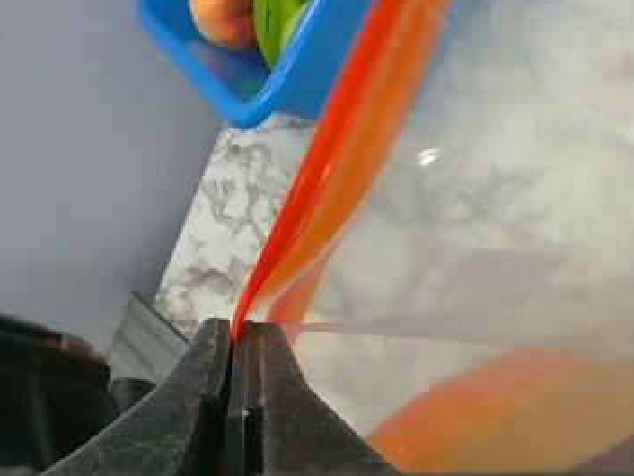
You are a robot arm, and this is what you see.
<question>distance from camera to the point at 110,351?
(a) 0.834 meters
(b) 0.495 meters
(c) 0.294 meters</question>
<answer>(a)</answer>
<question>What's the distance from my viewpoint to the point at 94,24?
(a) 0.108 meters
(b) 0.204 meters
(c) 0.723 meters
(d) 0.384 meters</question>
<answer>(c)</answer>
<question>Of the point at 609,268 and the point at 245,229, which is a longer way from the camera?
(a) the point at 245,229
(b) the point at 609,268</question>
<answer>(a)</answer>
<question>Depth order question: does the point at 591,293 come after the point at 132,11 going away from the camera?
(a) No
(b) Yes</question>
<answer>(a)</answer>
